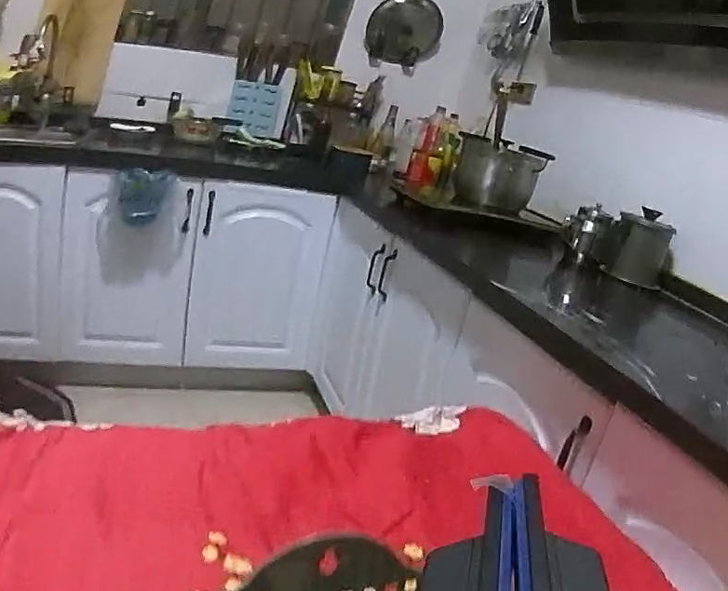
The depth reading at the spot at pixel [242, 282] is 1.73 meters.
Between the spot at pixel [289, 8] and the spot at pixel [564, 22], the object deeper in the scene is the spot at pixel [289, 8].
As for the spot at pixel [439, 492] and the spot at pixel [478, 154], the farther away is the spot at pixel [478, 154].
